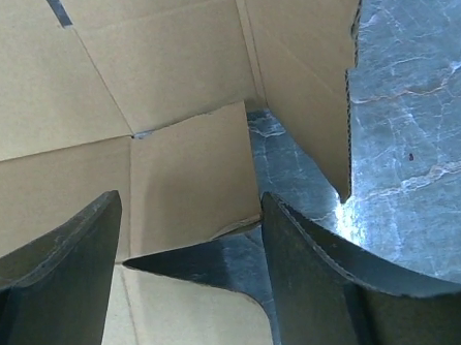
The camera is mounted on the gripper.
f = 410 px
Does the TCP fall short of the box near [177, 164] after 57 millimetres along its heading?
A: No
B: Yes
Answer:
A
